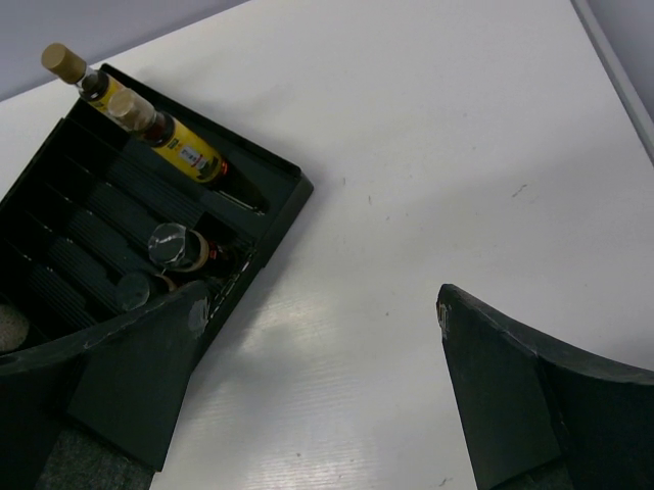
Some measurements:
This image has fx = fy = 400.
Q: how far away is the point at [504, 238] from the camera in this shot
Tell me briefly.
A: 393 millimetres from the camera.
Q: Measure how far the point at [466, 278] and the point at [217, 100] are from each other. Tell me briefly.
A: Roughly 373 millimetres in a straight line.
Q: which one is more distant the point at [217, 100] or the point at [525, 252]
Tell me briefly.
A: My answer is the point at [217, 100].
